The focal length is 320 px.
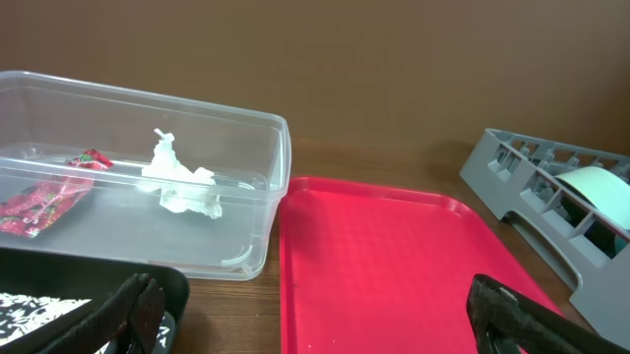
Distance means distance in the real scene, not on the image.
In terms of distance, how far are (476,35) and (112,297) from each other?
0.642 meters

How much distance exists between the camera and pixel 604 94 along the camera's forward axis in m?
0.639

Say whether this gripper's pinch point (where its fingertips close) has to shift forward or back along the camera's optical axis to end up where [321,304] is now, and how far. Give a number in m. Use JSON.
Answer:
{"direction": "forward", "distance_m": 0.203}

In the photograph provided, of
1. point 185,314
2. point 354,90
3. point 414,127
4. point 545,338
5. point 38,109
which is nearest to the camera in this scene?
point 545,338

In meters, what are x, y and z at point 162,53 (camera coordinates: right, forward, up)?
(-0.248, 0.514, 0.202)

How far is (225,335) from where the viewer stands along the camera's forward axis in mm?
254

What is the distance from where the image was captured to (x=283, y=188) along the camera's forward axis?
0.263 m

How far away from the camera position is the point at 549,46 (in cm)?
57.5

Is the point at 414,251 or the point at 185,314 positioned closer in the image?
the point at 185,314

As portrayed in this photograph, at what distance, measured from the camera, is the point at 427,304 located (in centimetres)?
32.6

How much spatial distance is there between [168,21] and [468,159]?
1.896 ft

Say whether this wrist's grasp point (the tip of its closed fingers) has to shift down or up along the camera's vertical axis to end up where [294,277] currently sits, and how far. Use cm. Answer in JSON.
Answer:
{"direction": "down", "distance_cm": 6.6}

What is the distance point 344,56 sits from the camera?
21.57 inches

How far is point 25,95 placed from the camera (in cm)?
35.5

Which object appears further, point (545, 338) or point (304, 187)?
point (304, 187)

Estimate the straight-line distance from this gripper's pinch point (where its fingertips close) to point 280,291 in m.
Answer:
0.206

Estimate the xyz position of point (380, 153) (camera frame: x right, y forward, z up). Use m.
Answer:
(0.130, 0.644, 0.049)

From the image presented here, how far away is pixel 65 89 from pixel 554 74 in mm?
787

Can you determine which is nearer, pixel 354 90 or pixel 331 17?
pixel 331 17

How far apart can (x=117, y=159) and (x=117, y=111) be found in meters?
0.069

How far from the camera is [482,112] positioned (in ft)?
2.073

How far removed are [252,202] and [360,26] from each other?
39.6 cm

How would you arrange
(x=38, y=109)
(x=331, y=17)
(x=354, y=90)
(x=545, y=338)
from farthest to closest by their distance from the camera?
1. (x=354, y=90)
2. (x=331, y=17)
3. (x=38, y=109)
4. (x=545, y=338)

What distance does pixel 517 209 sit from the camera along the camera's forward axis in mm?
478

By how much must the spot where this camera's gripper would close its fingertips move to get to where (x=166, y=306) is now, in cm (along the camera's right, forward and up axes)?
(-11.6, 15.4, -6.7)

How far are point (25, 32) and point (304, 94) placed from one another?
435mm

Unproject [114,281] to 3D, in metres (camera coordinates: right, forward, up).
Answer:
(-0.156, 0.246, -0.081)
